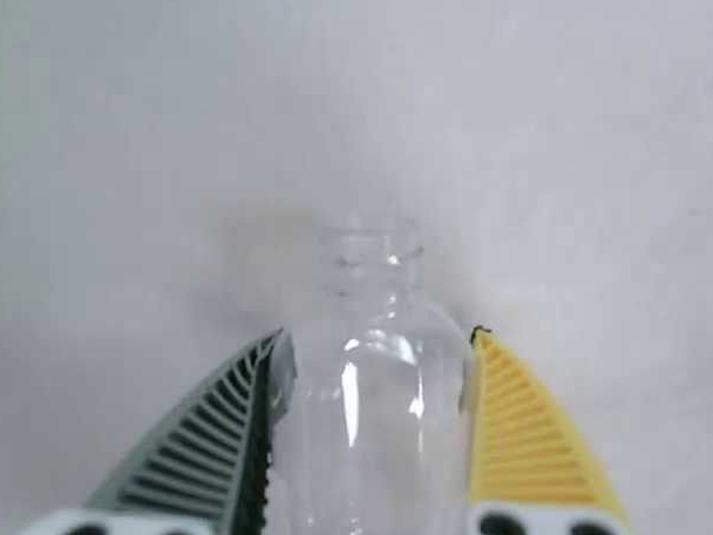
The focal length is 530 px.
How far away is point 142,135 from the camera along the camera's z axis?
0.143m

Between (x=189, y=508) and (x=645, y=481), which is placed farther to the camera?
(x=645, y=481)

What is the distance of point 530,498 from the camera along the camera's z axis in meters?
0.091

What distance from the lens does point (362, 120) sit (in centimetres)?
13.9

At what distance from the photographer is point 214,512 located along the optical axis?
8.7 cm

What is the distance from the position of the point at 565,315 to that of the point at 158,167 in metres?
0.119

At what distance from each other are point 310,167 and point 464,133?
42 mm

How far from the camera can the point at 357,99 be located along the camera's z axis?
0.453ft

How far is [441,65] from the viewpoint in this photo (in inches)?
5.34

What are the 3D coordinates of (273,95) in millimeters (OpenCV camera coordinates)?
(-22, -45, 139)

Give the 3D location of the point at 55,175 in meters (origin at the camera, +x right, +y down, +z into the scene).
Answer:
(-0.083, -0.026, 0.147)

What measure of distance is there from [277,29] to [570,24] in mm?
73

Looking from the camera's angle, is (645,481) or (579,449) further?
(645,481)

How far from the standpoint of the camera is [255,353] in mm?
131

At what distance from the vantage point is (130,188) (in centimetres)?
14.6

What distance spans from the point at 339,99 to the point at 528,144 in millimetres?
51

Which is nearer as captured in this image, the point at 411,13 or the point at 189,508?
the point at 189,508

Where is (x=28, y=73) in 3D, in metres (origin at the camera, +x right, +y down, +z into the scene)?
(-0.089, -0.052, 0.142)

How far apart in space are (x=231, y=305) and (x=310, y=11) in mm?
81

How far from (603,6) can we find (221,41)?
96 millimetres

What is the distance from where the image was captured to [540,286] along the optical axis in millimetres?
145
